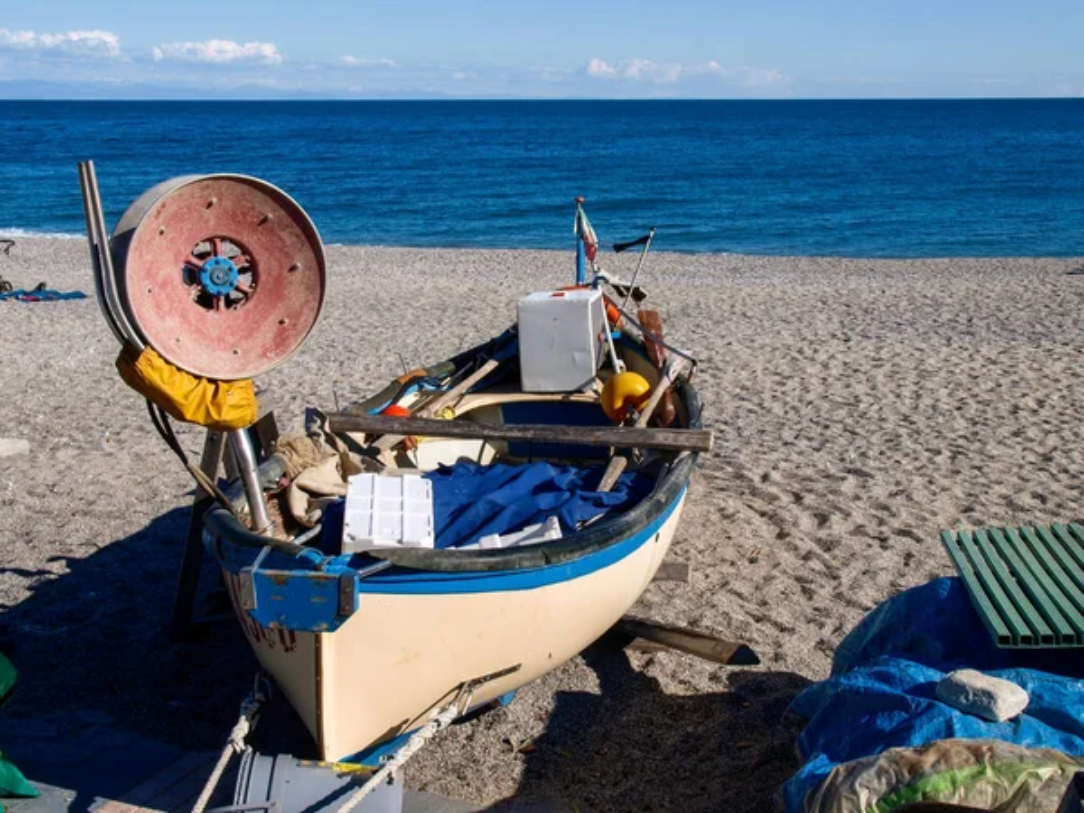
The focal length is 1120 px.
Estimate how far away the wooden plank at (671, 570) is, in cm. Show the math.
Opposite edges: (655, 573), (689, 575)
Real size ~ 19.1 cm
Apparent size = sqrt((689 - 655)**2 + (575 - 573)**2) = 34 px
Distance from the camera = focal length * real size / apparent size = 1120 * 19.1 / 34 = 629.2 cm
